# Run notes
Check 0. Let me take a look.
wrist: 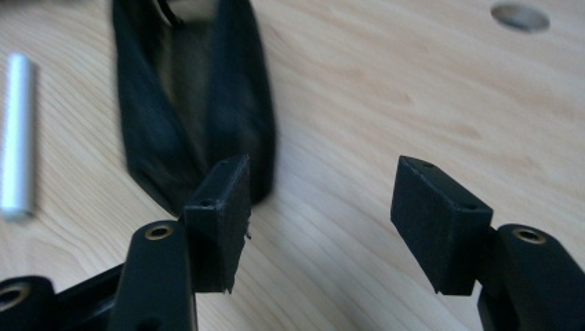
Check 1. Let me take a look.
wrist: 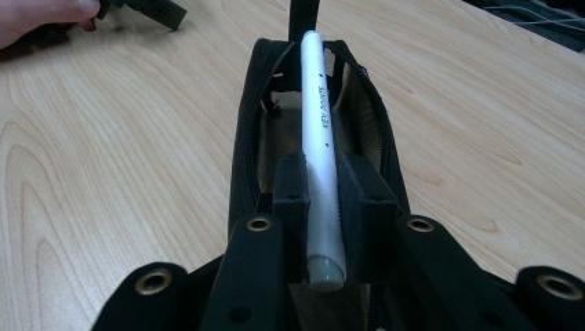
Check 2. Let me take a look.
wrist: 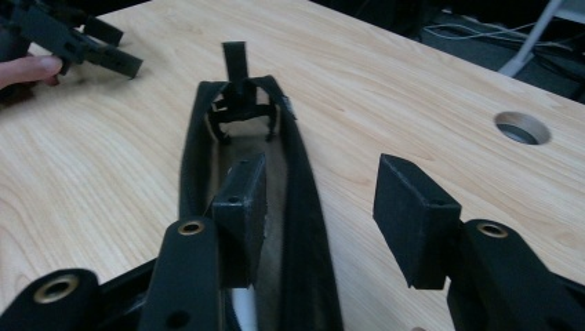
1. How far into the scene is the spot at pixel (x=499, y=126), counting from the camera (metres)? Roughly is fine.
About 0.31 m.
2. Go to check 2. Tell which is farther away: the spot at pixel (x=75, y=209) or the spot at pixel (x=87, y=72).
The spot at pixel (x=87, y=72).
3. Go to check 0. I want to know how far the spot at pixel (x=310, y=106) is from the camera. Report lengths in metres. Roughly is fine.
About 0.21 m.
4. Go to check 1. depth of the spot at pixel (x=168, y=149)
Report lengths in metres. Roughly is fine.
About 0.22 m.
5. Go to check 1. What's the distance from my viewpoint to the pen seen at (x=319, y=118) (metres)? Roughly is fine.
About 0.15 m.
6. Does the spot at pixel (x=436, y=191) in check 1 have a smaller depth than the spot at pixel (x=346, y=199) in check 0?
Nope.
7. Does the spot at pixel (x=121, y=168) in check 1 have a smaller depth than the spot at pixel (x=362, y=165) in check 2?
Yep.
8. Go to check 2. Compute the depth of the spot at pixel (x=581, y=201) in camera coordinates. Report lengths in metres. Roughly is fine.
About 0.23 m.
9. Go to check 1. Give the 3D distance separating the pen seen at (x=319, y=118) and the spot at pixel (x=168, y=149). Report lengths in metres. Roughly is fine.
About 0.12 m.
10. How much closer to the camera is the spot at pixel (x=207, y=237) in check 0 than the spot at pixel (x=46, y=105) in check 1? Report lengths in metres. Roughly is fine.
0.17 m.
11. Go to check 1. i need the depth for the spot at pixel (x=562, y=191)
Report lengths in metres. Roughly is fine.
About 0.20 m.
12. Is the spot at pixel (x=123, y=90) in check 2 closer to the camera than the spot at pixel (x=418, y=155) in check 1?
Nope.
